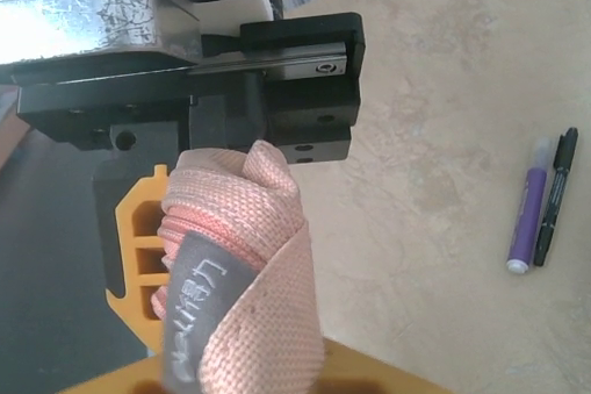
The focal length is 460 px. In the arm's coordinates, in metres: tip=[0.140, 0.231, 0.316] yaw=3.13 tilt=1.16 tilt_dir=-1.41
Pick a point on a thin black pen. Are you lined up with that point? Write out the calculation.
Thin black pen: pixel (556, 197)
Going straight down, the gripper lands at: (265, 358)
Error right in the image ~ 0.154 m
Error up in the image ~ 0.200 m
Image right, in the arm's axes = (cos(yaw), sin(yaw)) = (cos(3.13), sin(3.13)) = (-1.000, 0.012)
Image up, in the arm's axes = (-sin(yaw), cos(yaw)) = (-0.012, -1.000)
Move = error right * image right + error up * image up = 0.154 * (-1.000, 0.012) + 0.200 * (-0.012, -1.000) = (-0.156, -0.198) m
Target = tip + move = (0.140, 0.231) + (-0.156, -0.198) = (-0.016, 0.033) m
Distance to move = sqrt((-0.156)**2 + (-0.198)**2) = 0.252 m
Lined up (within 0.02 m)? 0.252 >= 0.02, so no
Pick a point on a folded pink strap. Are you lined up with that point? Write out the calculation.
Folded pink strap: pixel (249, 257)
Going straight down, the gripper lands at: (265, 358)
Error right in the image ~ 0.011 m (measured parallel to the ground, though from here the point appears left of the landing spot)
Error up in the image ~ 0.003 m
Image right, in the arm's axes = (cos(yaw), sin(yaw)) = (cos(3.13), sin(3.13)) = (-1.000, 0.012)
Image up, in the arm's axes = (-sin(yaw), cos(yaw)) = (-0.012, -1.000)
Move = error right * image right + error up * image up = 0.011 * (-1.000, 0.012) + 0.003 * (-0.012, -1.000) = (-0.011, -0.003) m
Target = tip + move = (0.140, 0.231) + (-0.011, -0.003) = (0.129, 0.228) m
Distance to move = sqrt((-0.011)**2 + (-0.003)**2) = 0.011 m
Lined up (within 0.02 m)? 0.011 < 0.02, so yes
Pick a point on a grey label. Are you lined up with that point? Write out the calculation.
Grey label: pixel (192, 306)
Going straight down, the gripper lands at: (265, 358)
Error right in the image ~ 0.003 m
Error up in the image ~ -0.004 m
Image right, in the arm's axes = (cos(yaw), sin(yaw)) = (cos(3.13), sin(3.13)) = (-1.000, 0.012)
Image up, in the arm's axes = (-sin(yaw), cos(yaw)) = (-0.012, -1.000)
Move = error right * image right + error up * image up = 0.003 * (-1.000, 0.012) + (-0.004) * (-0.012, -1.000) = (-0.003, 0.004) m
Target = tip + move = (0.140, 0.231) + (-0.003, 0.004) = (0.137, 0.235) m
Distance to move = sqrt((-0.003)**2 + 0.004**2) = 0.005 m
Lined up (within 0.02 m)? 0.005 < 0.02, so yes
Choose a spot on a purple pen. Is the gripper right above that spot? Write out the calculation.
Purple pen: pixel (525, 220)
Going straight down, the gripper lands at: (265, 358)
Error right in the image ~ 0.123 m
Error up in the image ~ 0.182 m
Image right, in the arm's axes = (cos(yaw), sin(yaw)) = (cos(3.13), sin(3.13)) = (-1.000, 0.012)
Image up, in the arm's axes = (-sin(yaw), cos(yaw)) = (-0.012, -1.000)
Move = error right * image right + error up * image up = 0.123 * (-1.000, 0.012) + 0.182 * (-0.012, -1.000) = (-0.125, -0.181) m
Target = tip + move = (0.140, 0.231) + (-0.125, -0.181) = (0.015, 0.050) m
Distance to move = sqrt((-0.125)**2 + (-0.181)**2) = 0.220 m
Lined up (within 0.02 m)? 0.220 >= 0.02, so no
